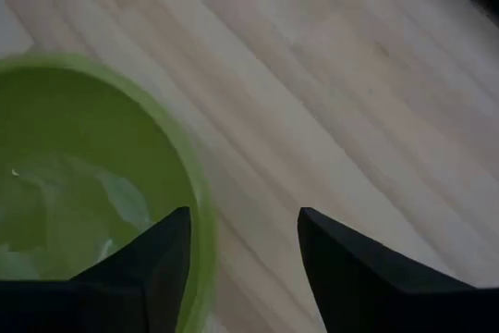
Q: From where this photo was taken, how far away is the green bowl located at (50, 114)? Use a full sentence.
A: From the look of it, the green bowl is 17.9 centimeters from the camera.
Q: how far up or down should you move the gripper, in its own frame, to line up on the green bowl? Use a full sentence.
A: In end-effector coordinates, the vertical delta from the gripper's pointing axis to the green bowl is 2.3 centimeters up.
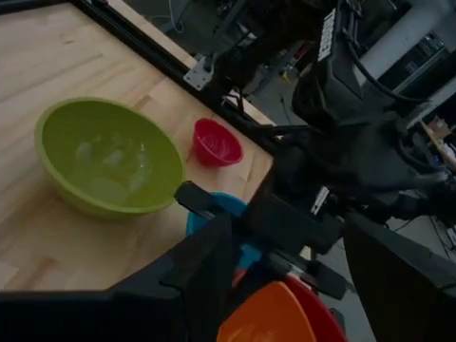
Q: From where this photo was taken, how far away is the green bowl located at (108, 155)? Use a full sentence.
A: From the look of it, the green bowl is 46.6 centimeters from the camera.
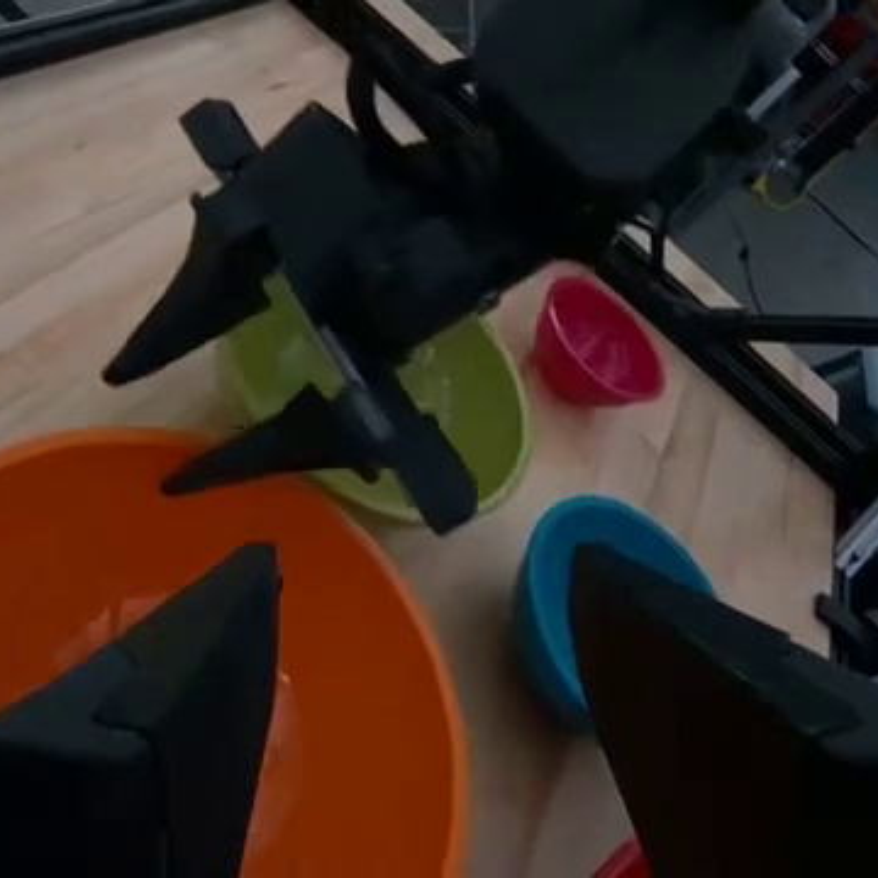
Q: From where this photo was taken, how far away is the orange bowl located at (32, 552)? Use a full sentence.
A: From the look of it, the orange bowl located at (32, 552) is 29.2 centimeters from the camera.
